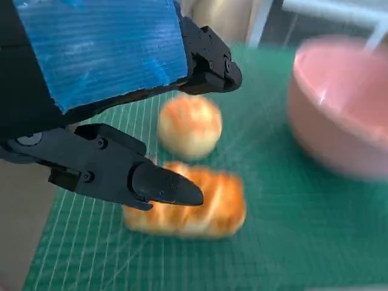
<question>Find the distance between point (78, 184) and the camera. I need it in cm. Digits only.</question>
<answer>7.6</answer>
<question>Quick sanity check: the mat at (182, 258) more than 33 centimetres out from the camera? Yes or no?</question>
<answer>no</answer>
<question>Give me the depth of point (377, 15). I need it in cm. Digits only.</question>
<answer>94.1</answer>
<question>Could you estimate how far point (276, 126) is from the camera? I need it in cm. Digits only.</question>
<answer>32.9</answer>
<question>Give the range difference of point (240, 44) relative to point (348, 224). I need it in cm. Digits only.</question>
<answer>22.4</answer>
<question>Tell me the distance from the viewpoint to point (226, 143). I need it in cm. Digits only.</question>
<answer>29.8</answer>
